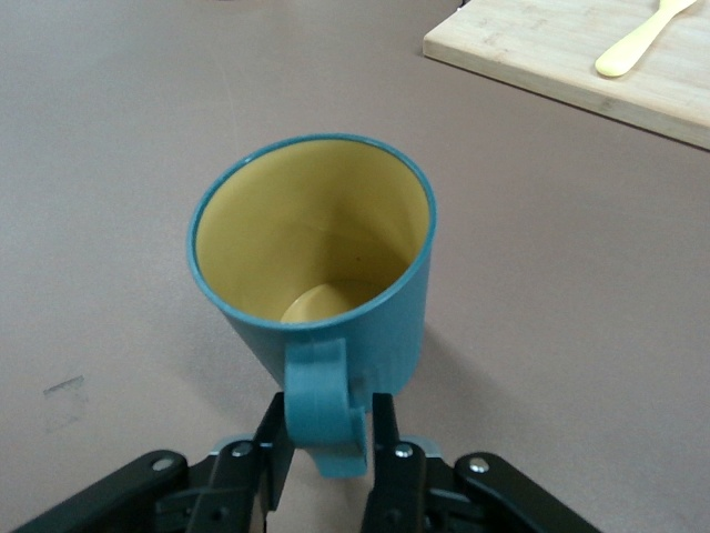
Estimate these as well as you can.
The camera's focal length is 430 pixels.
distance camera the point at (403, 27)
roughly 39.9 cm
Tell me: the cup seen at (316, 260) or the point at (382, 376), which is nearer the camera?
the point at (382, 376)
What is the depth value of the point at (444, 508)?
roughly 10.6 cm
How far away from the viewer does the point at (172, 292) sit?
roughly 24.7 cm
